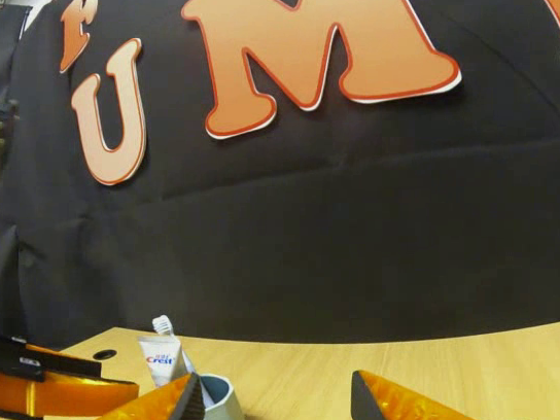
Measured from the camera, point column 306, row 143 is 0.43 metres away.
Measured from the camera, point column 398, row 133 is 0.37 metres away.
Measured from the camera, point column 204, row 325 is 0.57 metres away.
